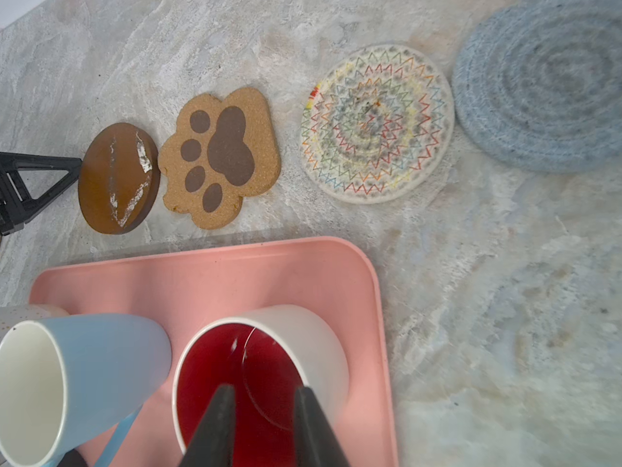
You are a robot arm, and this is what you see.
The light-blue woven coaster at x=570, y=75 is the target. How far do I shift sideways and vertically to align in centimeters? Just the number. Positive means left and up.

(-17.2, 7.4)

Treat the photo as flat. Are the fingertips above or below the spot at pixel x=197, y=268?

below

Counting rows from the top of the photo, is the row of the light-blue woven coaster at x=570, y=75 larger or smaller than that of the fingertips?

smaller

